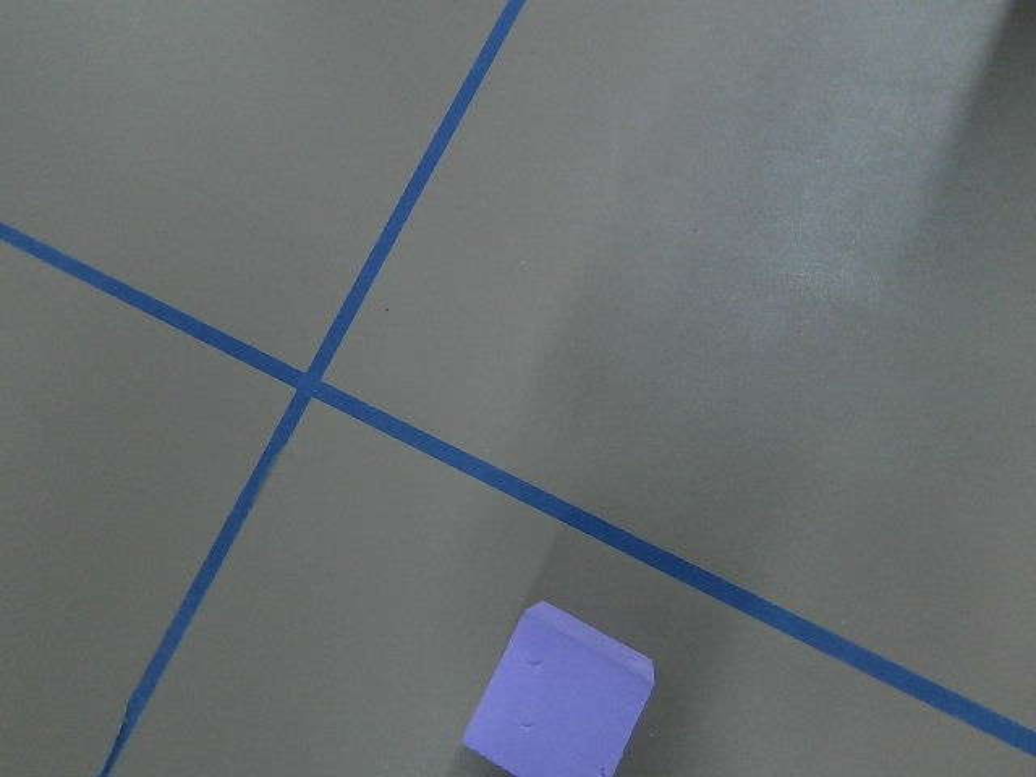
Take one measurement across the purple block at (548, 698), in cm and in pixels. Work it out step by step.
True span ≈ 6.2 cm
Endpoints: (493, 671), (630, 738)
Apparent span = sqrt((630 - 493)^2 + (738 - 671)^2) = 153 px
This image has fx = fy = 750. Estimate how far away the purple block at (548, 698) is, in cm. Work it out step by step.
Depth = focal length * true span / apparent span = 750 * 6.2 / 153 = 30.4 cm
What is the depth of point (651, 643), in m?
0.367
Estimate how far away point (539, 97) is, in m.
0.437
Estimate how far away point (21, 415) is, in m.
0.449
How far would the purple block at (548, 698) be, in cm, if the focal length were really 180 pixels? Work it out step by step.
Depth = focal length * true span / apparent span = 180 * 6.2 / 153 = 7.3 cm
